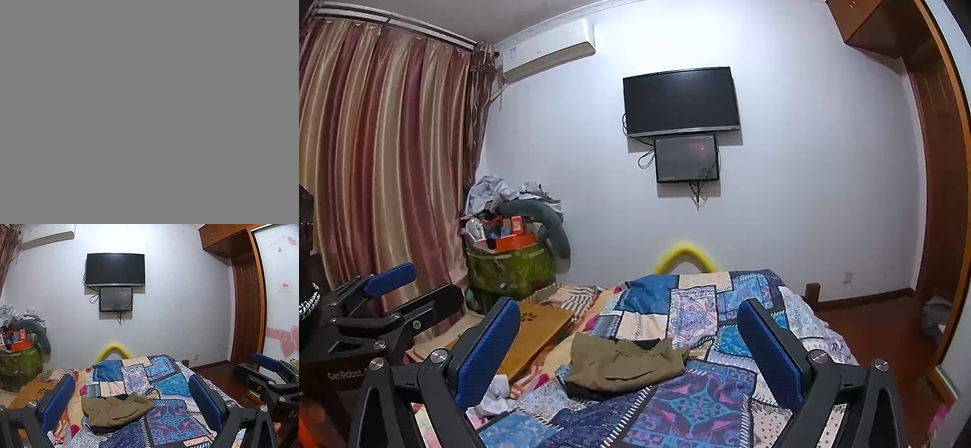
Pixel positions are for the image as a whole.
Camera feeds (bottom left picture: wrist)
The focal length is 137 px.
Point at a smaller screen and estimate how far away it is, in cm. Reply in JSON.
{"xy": [116, 299], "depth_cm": 158.9}
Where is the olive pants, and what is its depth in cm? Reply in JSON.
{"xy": [116, 408], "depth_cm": 55.4}
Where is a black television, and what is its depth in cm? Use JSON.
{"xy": [115, 269], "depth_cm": 153.0}
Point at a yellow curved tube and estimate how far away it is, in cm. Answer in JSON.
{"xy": [114, 350], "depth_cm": 174.6}
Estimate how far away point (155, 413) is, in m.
0.48
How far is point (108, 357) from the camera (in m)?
1.75
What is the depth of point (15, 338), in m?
1.16
